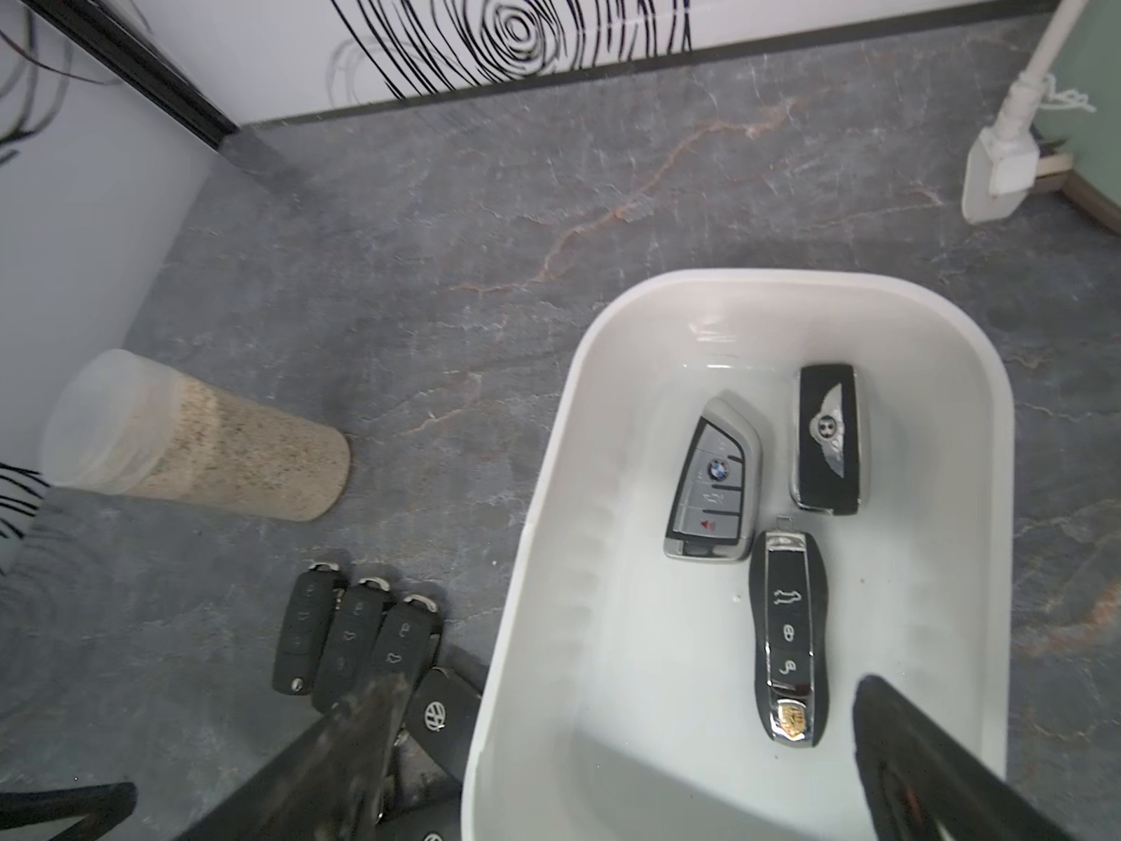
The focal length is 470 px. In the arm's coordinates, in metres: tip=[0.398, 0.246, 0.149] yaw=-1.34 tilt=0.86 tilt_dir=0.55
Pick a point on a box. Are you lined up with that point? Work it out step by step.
Box: pixel (548, 511)
Where the gripper would land if lowered straight down: (727, 637)
Gap right in the picture ≈ -0.065 m
Gap up in the picture ≈ 0.048 m
Picture right, in the arm's axes = (cos(yaw), sin(yaw)) = (cos(-1.34), sin(-1.34)) = (0.229, -0.973)
Picture up, in the arm's axes = (-sin(yaw), cos(yaw)) = (0.973, 0.229)
Move = gap right × picture right + gap up × picture up = -0.065 × (0.229, -0.973) + 0.048 × (0.973, 0.229) = (0.032, 0.074) m
New position = tip + move = (0.398, 0.246) + (0.032, 0.074) = (0.430, 0.320) m
Length of the move = √(0.032² + 0.074²) = 0.081 m
Lined up (within 0.02 m)? 0.081 ≥ 0.02, so no
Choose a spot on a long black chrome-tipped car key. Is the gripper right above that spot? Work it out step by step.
Long black chrome-tipped car key: pixel (790, 632)
Where the gripper would land if lowered straight down: (727, 637)
Gap right in the picture ≈ 0.029 m
Gap up in the picture ≈ 0.004 m
Picture right, in the arm's axes = (cos(yaw), sin(yaw)) = (cos(-1.34), sin(-1.34)) = (0.229, -0.973)
Picture up, in the arm's axes = (-sin(yaw), cos(yaw)) = (0.973, 0.229)
Move = gap right × picture right + gap up × picture up = 0.029 × (0.229, -0.973) + 0.004 × (0.973, 0.229) = (0.011, -0.027) m
New position = tip + move = (0.398, 0.246) + (0.011, -0.027) = (0.409, 0.219) m
Length of the move = √(0.011² + (-0.027)²) = 0.029 m
Lined up (within 0.02 m)? 0.029 ≥ 0.02, so no
